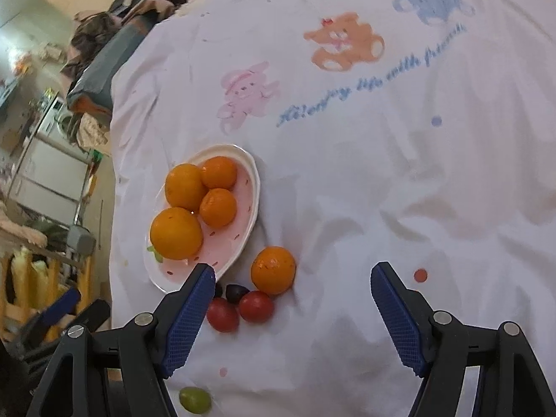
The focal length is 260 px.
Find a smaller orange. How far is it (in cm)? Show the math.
Pixel: (219, 205)
Edges: (204, 222), (232, 194)
Size in pixels = sqrt((232 - 204)^2 + (222 - 194)^2) = 40 px
Real size: about 4.3 cm
Distance = focal length * real size / size in pixels = 260 * 4.3 / 40 = 27.9 cm
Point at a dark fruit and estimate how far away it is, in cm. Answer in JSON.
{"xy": [255, 308], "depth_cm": 21.5}
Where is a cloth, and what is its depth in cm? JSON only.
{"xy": [463, 142], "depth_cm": 18.7}
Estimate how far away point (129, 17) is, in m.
0.657
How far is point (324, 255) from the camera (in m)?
0.219
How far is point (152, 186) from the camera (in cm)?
37.6
